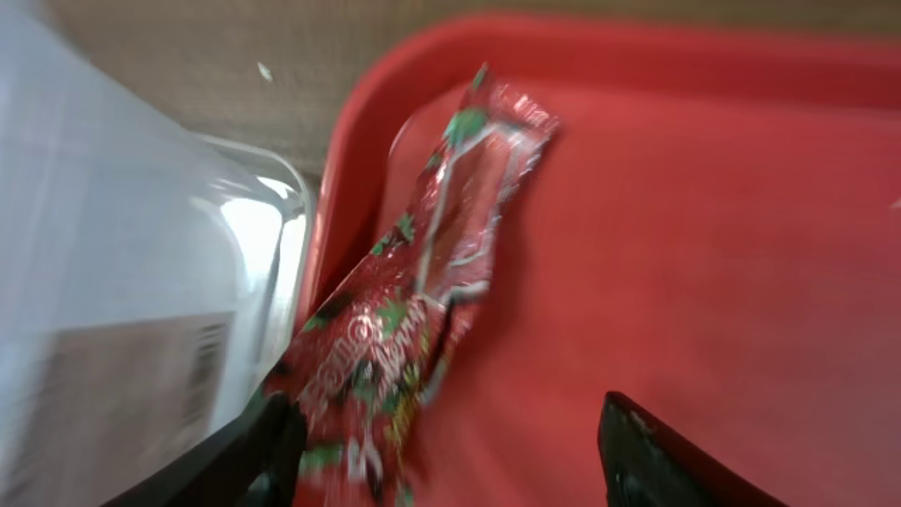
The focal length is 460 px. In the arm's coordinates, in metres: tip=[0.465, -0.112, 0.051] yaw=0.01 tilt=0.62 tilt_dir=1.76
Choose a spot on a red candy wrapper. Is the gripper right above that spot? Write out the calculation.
Red candy wrapper: pixel (424, 283)
Where the gripper would land: (468, 383)
Offset right in the picture ≈ -0.012 m
Offset up in the picture ≈ 0.031 m
Picture right, in the arm's axes = (cos(yaw), sin(yaw)) = (cos(0.01), sin(0.01)) = (1.000, 0.010)
Picture up, in the arm's axes = (-sin(yaw), cos(yaw)) = (-0.010, 1.000)
Move = offset right · picture right + offset up · picture up = -0.012 · (1.000, 0.010) + 0.031 · (-0.010, 1.000) = (-0.012, 0.031) m
Goal = tip + move = (0.465, -0.112) + (-0.012, 0.031) = (0.453, -0.081) m
Distance to move = √((-0.012)² + 0.031²) = 0.033 m
Lined up (within 0.02 m)? 0.033 ≥ 0.02, so no
